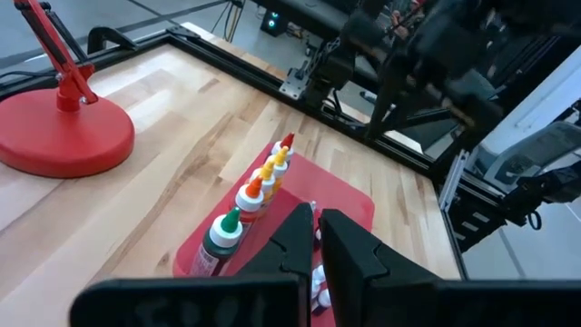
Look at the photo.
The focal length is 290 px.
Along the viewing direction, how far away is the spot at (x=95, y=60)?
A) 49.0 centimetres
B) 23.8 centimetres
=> A)
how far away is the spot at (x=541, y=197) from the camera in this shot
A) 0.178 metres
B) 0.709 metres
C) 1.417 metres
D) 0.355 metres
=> B)
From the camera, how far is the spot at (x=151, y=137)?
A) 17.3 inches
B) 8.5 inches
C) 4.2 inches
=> A)
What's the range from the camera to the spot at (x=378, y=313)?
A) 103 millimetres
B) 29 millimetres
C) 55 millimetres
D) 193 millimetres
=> C)
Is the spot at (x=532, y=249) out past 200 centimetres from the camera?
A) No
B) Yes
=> B)
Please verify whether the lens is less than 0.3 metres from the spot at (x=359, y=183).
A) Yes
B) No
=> B)
